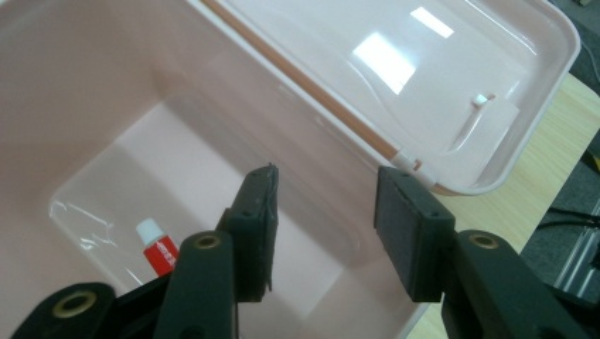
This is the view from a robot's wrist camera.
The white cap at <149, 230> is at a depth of 0.231 m.
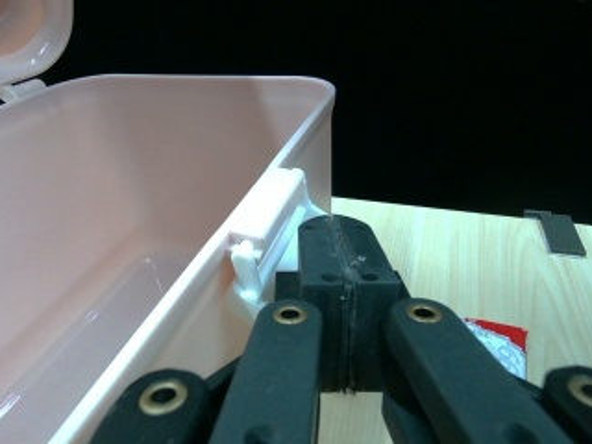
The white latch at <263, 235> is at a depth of 0.086 m.
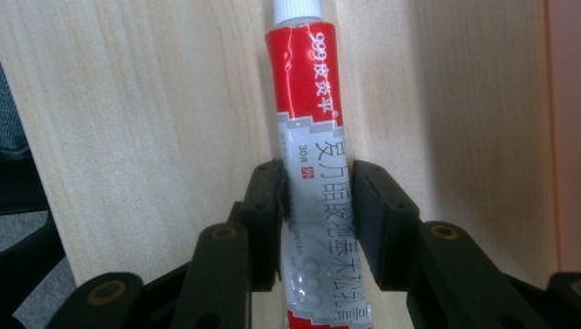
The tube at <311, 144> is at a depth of 0.079 m.
